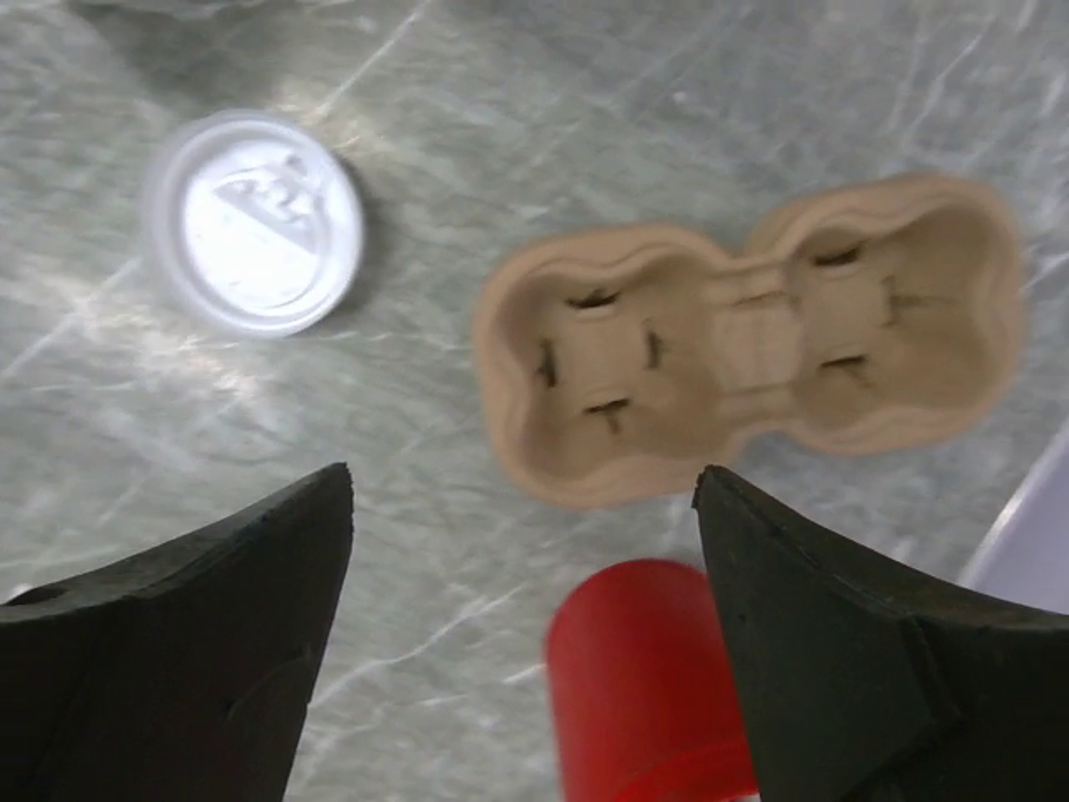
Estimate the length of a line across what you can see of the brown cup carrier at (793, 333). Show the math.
Physical span ≈ 21.2 cm
Opposite edges: (482, 389), (1020, 294)
Span in pixels = √((1020 - 482)² + (389 - 294)²) = 546 px
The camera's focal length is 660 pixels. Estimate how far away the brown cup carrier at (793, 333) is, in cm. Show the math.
Distance = focal length × physical span / span in pixels = 660 × 21.2 / 546 = 25.6 cm
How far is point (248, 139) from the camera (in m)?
0.277
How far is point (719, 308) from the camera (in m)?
0.255
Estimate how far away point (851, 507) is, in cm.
34.3
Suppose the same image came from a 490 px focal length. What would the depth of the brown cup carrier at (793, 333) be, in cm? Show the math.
Distance = focal length × physical span / span in pixels = 490 × 21.2 / 546 = 19.0 cm
